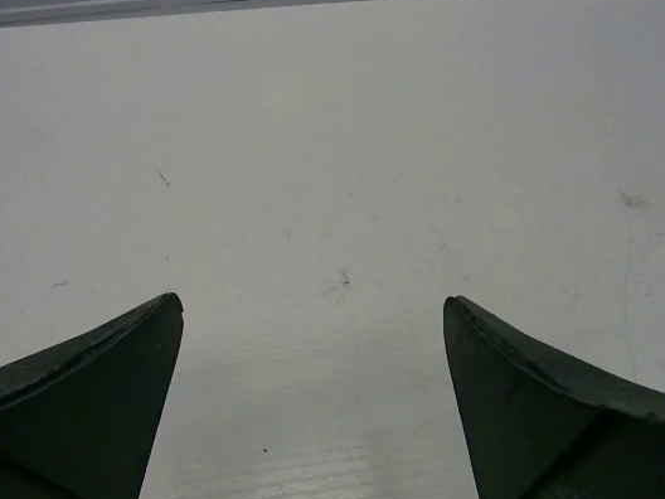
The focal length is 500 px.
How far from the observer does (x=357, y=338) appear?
0.248 metres

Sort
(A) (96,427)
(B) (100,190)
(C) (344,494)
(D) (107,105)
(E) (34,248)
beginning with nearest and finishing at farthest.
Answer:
(A) (96,427), (C) (344,494), (E) (34,248), (B) (100,190), (D) (107,105)

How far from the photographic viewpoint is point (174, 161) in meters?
0.318

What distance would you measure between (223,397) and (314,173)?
0.150m

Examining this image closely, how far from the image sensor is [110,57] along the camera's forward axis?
385 mm

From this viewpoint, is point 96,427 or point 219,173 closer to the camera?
point 96,427

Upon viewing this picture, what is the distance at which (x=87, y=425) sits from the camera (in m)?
0.093

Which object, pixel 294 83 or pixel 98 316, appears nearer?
pixel 98 316

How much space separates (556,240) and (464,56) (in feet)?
0.621

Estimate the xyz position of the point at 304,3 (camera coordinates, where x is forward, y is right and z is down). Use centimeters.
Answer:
(46.1, -2.7, -23.1)

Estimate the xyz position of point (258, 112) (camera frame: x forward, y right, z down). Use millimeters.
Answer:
(349, -52, -96)

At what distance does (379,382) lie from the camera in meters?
0.235

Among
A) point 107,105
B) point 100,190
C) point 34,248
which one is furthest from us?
point 107,105

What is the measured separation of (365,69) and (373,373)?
247 mm

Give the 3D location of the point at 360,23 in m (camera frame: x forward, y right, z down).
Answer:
(0.424, 0.024, -0.195)

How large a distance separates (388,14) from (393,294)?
287mm

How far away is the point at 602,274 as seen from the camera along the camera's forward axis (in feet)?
0.900

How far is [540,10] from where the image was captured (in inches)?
17.61

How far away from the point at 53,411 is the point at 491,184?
28.2 centimetres

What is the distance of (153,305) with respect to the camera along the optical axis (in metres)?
0.131

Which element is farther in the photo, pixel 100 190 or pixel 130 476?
pixel 100 190

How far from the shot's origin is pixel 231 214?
29.3 centimetres
